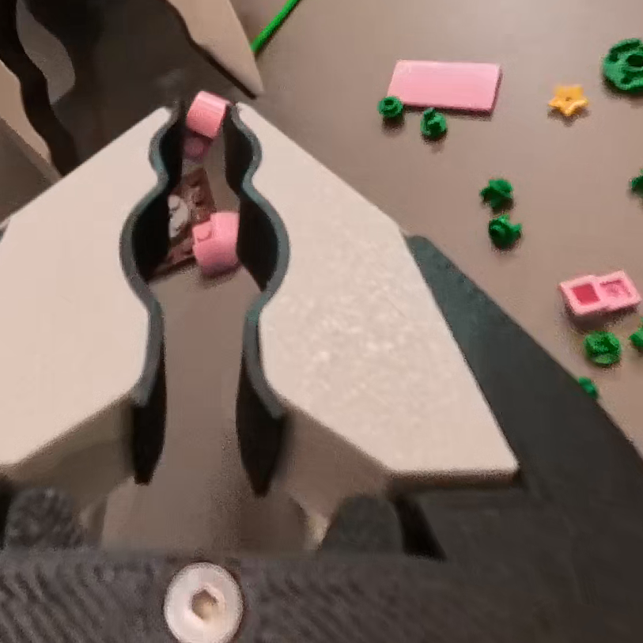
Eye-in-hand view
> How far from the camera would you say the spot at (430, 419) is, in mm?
The spot at (430, 419) sits about 76 mm away.
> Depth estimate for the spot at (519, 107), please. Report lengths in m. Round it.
The camera is 0.19 m from the spot at (519, 107).
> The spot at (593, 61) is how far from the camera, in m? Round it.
Roughly 0.19 m from the viewpoint.
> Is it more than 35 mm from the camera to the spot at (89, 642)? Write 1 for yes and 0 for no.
1
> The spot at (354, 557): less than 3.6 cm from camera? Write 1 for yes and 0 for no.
0
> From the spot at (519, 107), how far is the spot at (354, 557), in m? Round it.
Straight line: 0.17 m.
